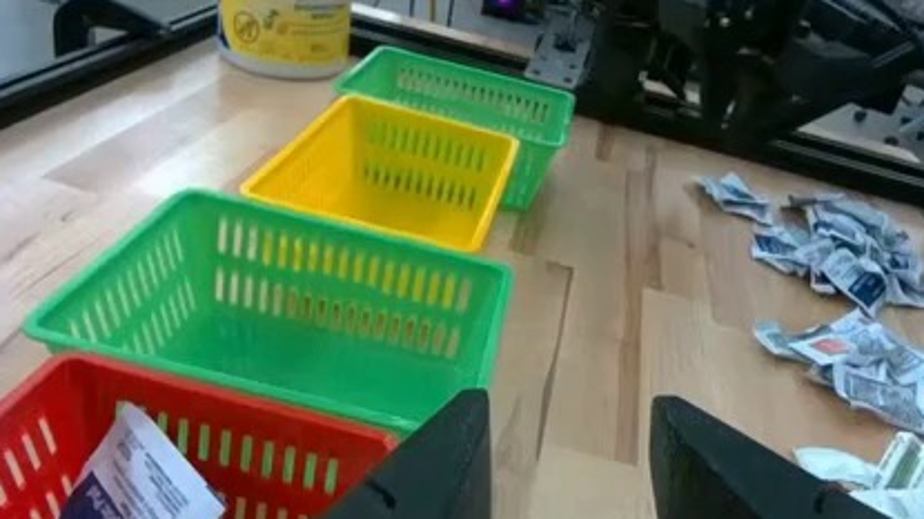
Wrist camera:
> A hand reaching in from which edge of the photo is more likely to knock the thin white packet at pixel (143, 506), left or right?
left
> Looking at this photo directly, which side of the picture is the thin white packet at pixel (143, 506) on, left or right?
left
